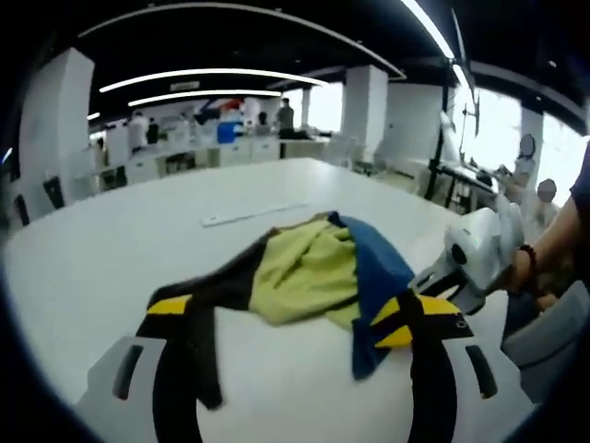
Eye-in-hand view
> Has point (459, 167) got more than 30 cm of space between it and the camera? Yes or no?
Yes.
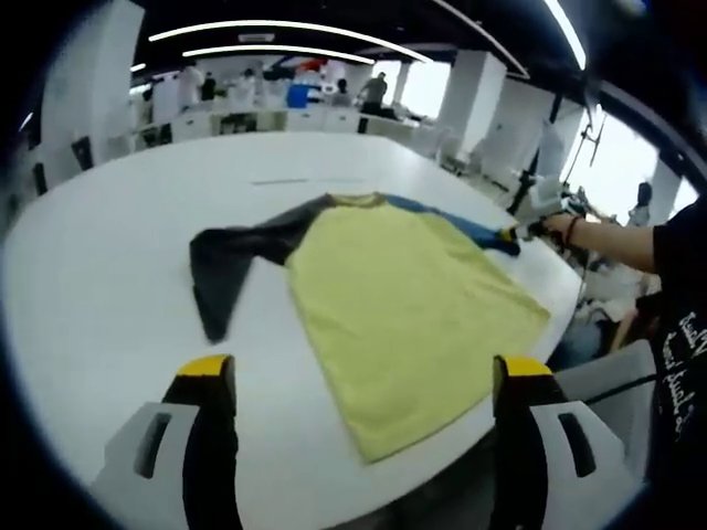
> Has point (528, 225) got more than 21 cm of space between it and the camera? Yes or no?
Yes.
